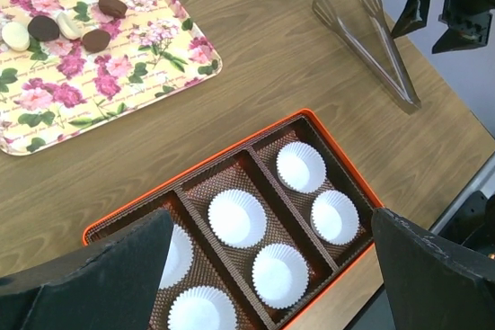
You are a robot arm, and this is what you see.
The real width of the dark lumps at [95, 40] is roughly 3.6 cm.
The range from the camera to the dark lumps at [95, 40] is 45.3 cm.
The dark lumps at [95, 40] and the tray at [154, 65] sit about 7.8 cm from each other.
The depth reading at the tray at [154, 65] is 48.2 cm.
